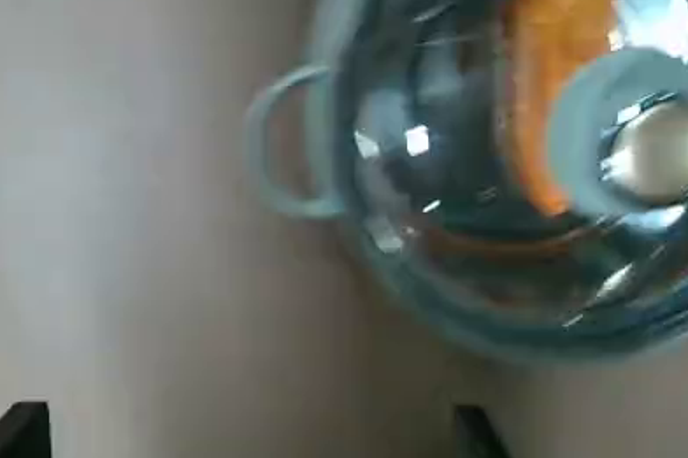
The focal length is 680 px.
Give me the side offset to the lid @ <590, 92>, measured from the fingertips. I need it in inches. Count left as positive. -5
Along the approach vector, what's the offset from the TCP to the lid @ <590, 92> in inches? 5
Measure how far the lid @ <590, 92> sits above or below the gripper's centerline in the wrist view. I need it in inches. Positive means up. 3
